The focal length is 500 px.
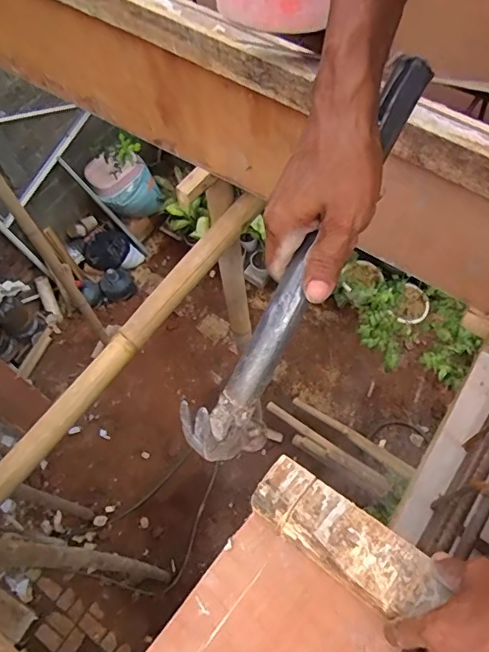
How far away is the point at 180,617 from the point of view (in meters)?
0.463

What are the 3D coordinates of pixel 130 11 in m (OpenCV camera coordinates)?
(-0.180, -0.495, 0.795)

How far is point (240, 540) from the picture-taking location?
492 millimetres

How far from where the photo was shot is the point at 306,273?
12.93 inches

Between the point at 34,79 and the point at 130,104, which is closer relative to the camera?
the point at 130,104

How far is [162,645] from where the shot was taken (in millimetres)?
454

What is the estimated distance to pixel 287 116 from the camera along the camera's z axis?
0.833 metres

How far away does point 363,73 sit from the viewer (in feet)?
0.927

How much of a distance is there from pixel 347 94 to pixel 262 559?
40.4cm

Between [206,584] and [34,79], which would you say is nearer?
[206,584]

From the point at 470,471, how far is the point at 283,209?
18.90 inches

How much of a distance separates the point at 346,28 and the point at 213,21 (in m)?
0.565

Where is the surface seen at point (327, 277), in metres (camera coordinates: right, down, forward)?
(0.053, -0.031, 0.323)

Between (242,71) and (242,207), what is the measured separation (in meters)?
0.490

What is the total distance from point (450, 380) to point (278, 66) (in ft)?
5.464

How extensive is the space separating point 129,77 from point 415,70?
0.813m

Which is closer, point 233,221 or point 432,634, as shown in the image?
point 432,634

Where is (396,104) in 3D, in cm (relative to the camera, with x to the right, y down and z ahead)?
(10.1, -14.7, 33.4)

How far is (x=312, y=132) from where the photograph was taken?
0.300 metres

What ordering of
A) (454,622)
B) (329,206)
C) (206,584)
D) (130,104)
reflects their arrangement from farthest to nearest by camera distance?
(130,104), (206,584), (454,622), (329,206)

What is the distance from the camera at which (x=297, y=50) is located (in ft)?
2.333

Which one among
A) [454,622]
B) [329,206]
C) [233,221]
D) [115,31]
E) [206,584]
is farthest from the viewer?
[233,221]

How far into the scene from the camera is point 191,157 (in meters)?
1.065
